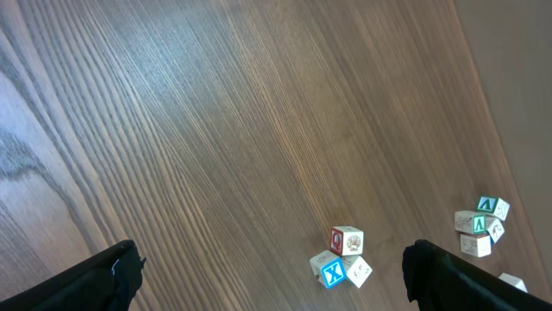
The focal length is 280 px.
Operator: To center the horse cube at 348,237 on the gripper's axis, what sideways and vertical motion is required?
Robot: Go 90 mm right and 173 mm down.
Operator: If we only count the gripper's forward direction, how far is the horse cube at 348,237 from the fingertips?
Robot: The horse cube at 348,237 is 199 mm ahead.
